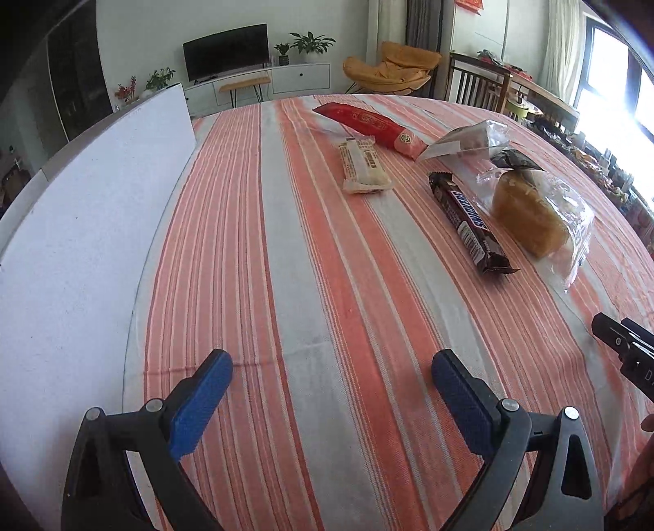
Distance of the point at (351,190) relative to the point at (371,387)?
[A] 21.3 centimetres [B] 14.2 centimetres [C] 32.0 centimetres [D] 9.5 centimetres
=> B
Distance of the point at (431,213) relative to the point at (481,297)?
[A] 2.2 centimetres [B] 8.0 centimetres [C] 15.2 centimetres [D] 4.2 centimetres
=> B
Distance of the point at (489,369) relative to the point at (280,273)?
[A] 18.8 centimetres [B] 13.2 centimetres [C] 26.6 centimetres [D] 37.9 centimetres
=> B
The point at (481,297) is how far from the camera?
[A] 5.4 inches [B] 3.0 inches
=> A
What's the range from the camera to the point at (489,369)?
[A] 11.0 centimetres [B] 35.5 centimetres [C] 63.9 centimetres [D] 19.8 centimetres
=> A
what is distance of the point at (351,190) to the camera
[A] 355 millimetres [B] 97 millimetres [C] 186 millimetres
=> C
